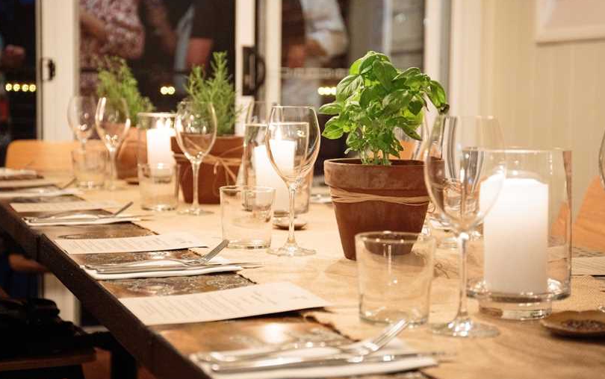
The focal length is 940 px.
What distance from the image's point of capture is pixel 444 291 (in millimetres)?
1217

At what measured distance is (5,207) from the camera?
85.4 inches

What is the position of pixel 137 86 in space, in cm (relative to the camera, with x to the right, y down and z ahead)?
(-79, -50, 450)

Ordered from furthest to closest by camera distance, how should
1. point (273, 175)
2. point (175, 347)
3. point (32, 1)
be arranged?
point (32, 1), point (273, 175), point (175, 347)

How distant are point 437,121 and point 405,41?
3921mm

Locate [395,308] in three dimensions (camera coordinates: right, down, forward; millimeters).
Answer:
(101, 129, 1016)

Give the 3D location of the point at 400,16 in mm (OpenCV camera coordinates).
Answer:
(509, -900, 4853)

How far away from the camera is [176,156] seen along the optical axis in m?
2.38

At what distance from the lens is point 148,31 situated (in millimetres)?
4524

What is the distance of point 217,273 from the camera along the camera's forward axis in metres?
1.32

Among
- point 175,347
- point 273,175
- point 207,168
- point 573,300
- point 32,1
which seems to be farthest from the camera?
point 32,1

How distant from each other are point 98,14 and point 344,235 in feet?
10.5

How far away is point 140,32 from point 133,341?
365 cm

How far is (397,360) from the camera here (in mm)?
839

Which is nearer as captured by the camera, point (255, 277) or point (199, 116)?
point (255, 277)

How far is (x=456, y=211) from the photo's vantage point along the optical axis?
3.30ft

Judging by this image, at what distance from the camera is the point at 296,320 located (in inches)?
40.7

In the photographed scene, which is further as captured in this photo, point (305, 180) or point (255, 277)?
point (305, 180)

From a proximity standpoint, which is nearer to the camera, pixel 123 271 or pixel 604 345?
pixel 604 345

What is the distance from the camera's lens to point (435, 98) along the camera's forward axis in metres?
1.41

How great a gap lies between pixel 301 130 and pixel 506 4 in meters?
3.17

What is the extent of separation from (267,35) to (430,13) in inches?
34.1

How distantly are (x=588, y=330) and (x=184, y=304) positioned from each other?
0.45 meters
